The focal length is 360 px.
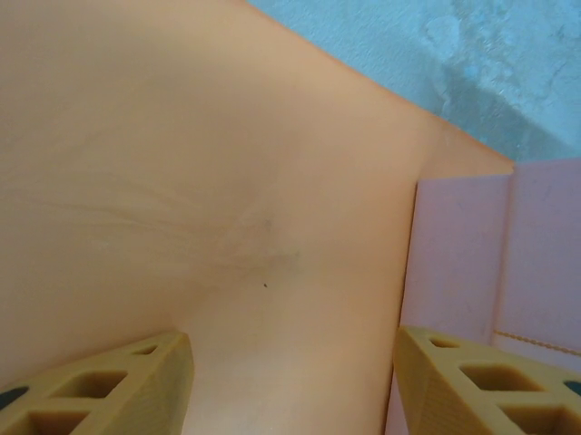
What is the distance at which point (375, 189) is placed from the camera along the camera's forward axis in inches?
5.20

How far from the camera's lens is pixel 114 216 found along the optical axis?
0.09m

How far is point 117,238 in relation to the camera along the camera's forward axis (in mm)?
85

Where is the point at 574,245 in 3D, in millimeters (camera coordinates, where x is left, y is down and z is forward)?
(-76, 8, 92)

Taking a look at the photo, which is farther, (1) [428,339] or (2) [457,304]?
(2) [457,304]

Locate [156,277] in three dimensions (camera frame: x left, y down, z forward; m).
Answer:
(0.033, 0.016, 0.090)

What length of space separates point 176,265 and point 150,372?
30 millimetres

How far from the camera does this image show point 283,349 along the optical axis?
11.2 cm

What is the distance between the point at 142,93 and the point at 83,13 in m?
0.02

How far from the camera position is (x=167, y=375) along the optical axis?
7.8 centimetres

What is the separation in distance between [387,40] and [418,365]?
0.11 metres

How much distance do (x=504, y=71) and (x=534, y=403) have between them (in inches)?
6.93

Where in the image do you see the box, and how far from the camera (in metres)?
[490,263], 0.111 metres

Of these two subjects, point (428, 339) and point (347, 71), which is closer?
point (428, 339)

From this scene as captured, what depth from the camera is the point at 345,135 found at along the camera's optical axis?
12.3 cm

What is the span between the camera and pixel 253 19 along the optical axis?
0.10 meters

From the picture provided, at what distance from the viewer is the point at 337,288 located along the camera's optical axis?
0.405 feet

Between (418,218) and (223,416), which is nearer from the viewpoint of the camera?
(223,416)
